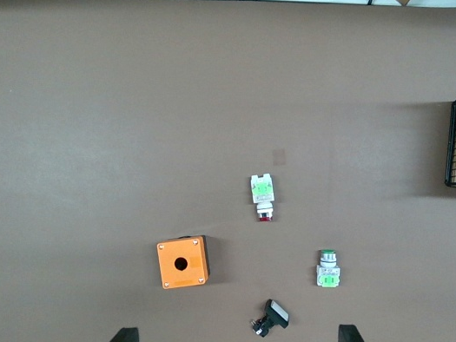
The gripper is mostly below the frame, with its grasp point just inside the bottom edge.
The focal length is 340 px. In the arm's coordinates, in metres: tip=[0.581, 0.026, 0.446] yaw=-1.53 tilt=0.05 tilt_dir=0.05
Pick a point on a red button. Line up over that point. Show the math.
Red button: pixel (262, 194)
Spot straight below the gripper: (257, 232)
Gap right in the picture ~ 0.011 m
Gap up in the picture ~ 0.070 m
Picture right, in the arm's axes = (cos(yaw), sin(yaw)) = (cos(-1.53), sin(-1.53)) = (0.041, -0.999)
Picture up, in the arm's axes = (-sin(yaw), cos(yaw)) = (0.999, 0.041)
Move = gap right * picture right + gap up * picture up = 0.011 * (0.041, -0.999) + 0.070 * (0.999, 0.041) = (0.070, -0.008) m
Target = tip + move = (0.581, 0.026) + (0.070, -0.008) = (0.651, 0.018) m
Distance to move = sqrt(0.070**2 + (-0.008)**2) = 0.070 m
Lined up already (within 0.02 m)? 0.070 >= 0.02, so no
